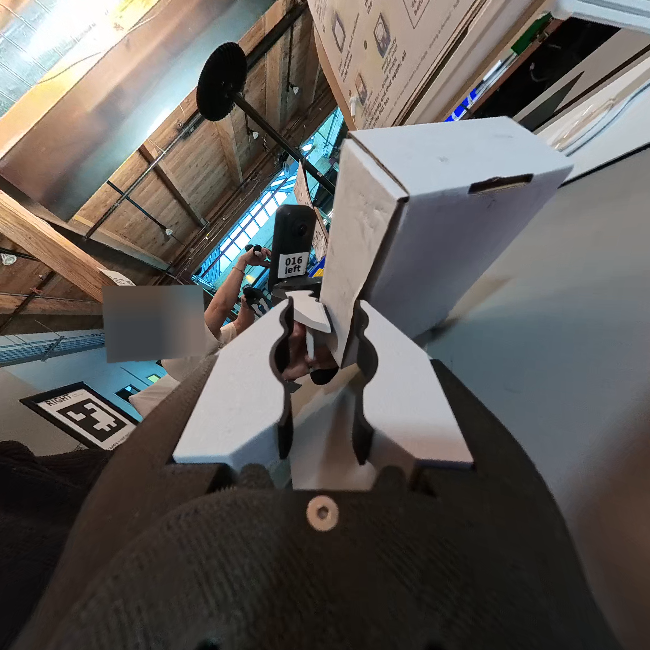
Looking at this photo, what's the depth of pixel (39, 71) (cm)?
149.4
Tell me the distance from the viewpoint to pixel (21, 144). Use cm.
187.7
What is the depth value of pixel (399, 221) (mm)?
106
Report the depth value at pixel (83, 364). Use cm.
434.5
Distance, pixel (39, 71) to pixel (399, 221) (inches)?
98.7
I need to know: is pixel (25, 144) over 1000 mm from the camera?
yes
